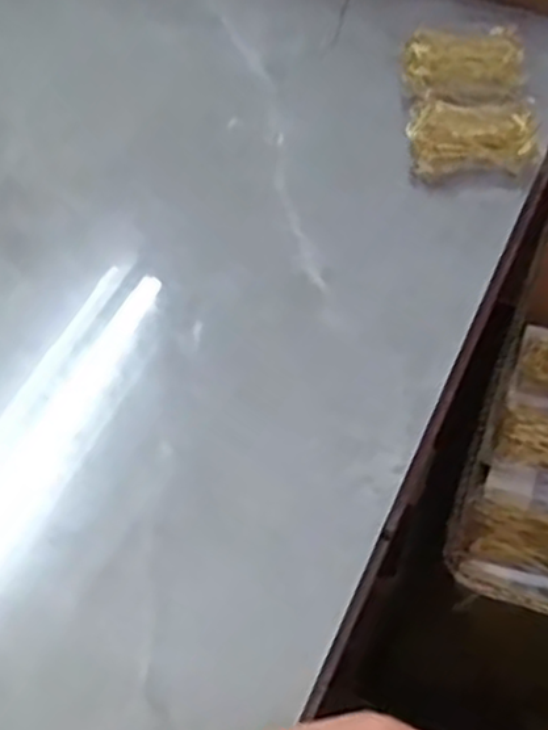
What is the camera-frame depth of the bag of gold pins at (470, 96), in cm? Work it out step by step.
Edge pixels: (439, 29), (439, 184)
Real span across the view ≈ 9.2 cm
Span in pixels = 184 − 29 = 155 px
Focal length ≈ 950 px
Distance from the camera = focal length × real span / span in pixels = 950 × 9.2 / 155 = 56.4 cm
